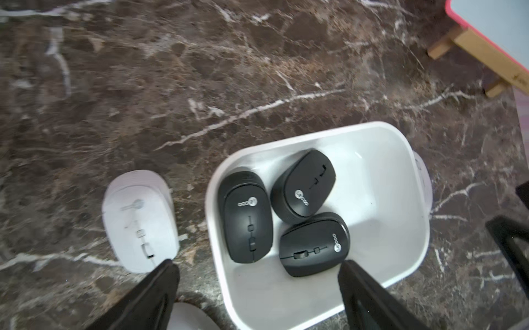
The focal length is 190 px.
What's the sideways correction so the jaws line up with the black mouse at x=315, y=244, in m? Something like 0.065 m to the right.
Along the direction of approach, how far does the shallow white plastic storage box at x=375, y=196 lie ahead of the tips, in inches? 6.2 in in the pointing direction.
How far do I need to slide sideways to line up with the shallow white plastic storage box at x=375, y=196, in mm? My estimate is 170 mm to the right.
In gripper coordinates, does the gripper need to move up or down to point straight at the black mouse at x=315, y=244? Move the gripper down.
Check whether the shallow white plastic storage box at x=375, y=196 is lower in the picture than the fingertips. No.
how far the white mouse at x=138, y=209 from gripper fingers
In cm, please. That's about 13.9 cm.
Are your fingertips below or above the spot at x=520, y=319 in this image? In the image, the fingertips are above the spot at x=520, y=319.
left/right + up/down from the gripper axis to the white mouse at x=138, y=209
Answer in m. You'd move 0.114 m to the left and 0.027 m down.
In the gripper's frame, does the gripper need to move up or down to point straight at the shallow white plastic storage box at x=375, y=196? Move the gripper down.
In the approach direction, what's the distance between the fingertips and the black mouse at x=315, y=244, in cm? The black mouse at x=315, y=244 is 8.9 cm ahead.
